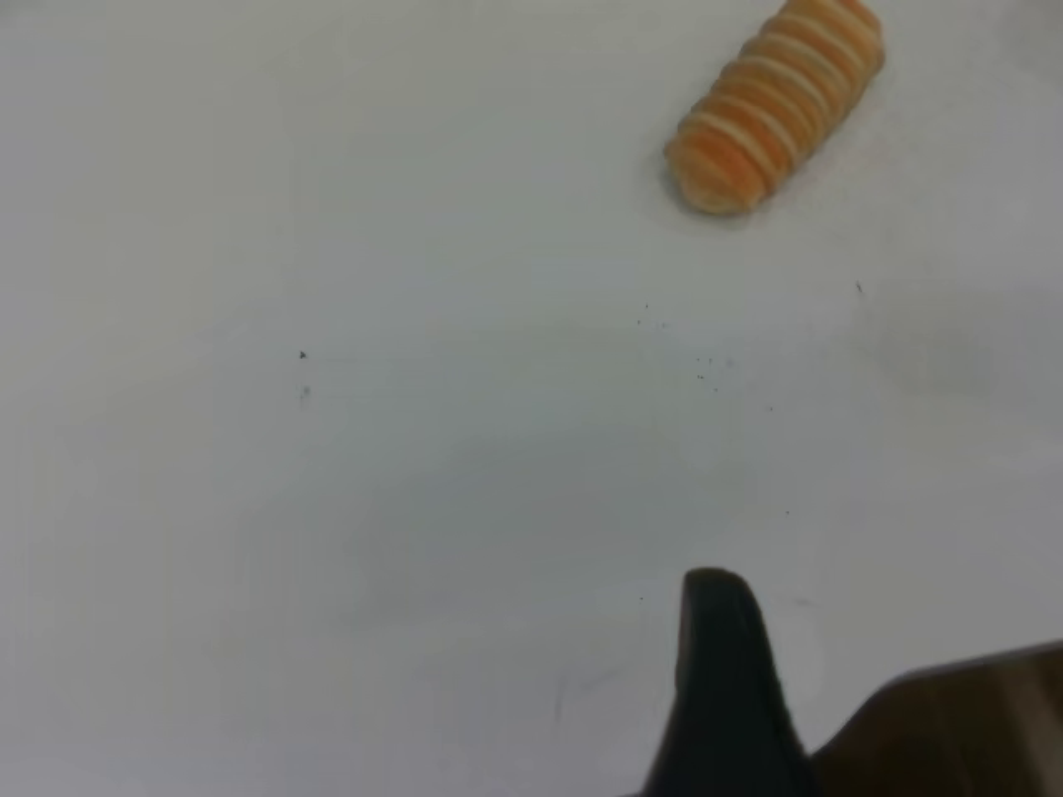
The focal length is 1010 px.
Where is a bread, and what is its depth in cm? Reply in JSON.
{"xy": [799, 75], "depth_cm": 50.4}
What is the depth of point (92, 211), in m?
0.54
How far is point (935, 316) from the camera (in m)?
0.49
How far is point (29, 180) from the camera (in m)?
0.55
